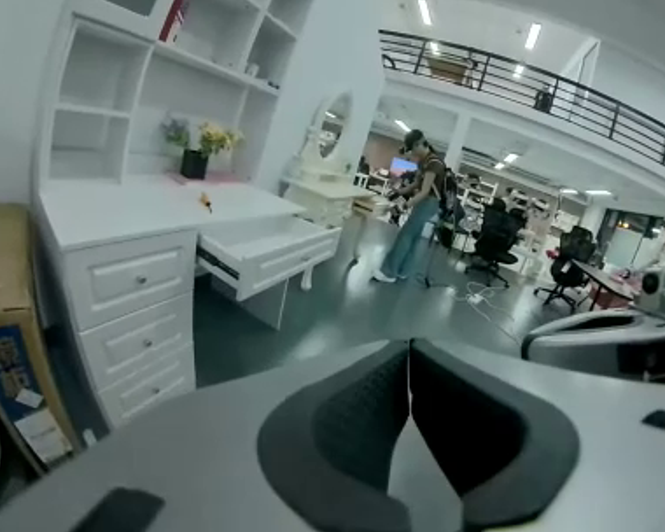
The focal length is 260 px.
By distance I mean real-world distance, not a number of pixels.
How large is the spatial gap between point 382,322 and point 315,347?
1.974 feet

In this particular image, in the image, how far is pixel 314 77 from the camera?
169.5 centimetres

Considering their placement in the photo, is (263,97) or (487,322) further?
(487,322)

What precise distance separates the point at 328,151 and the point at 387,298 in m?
1.498

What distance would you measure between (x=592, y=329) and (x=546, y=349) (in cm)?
3.3

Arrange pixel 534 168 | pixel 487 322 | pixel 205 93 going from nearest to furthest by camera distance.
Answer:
pixel 205 93 < pixel 487 322 < pixel 534 168

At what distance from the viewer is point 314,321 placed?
183.4cm

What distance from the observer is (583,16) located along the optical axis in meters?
1.797

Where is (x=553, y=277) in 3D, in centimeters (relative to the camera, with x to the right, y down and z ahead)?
(306.0, 28.7, 291.5)

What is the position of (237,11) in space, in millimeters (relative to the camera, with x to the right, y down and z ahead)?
(-534, -1131, 914)

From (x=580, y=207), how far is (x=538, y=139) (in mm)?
2280

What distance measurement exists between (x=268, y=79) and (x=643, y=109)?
6052mm

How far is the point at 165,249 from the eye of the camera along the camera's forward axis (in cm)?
76.1

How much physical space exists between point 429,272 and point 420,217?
1054 millimetres

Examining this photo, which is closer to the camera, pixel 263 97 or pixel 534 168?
pixel 263 97

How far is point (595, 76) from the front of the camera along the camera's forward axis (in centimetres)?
237.9

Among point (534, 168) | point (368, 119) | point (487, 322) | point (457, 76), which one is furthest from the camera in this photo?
point (534, 168)

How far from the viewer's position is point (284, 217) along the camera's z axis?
4.014 ft

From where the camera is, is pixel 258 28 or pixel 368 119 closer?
pixel 258 28

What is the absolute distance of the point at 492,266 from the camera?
3.411m

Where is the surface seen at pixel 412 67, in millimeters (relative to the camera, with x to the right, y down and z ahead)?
(1296, -3661, 3870)

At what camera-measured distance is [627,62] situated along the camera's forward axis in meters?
1.905

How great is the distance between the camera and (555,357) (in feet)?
0.406
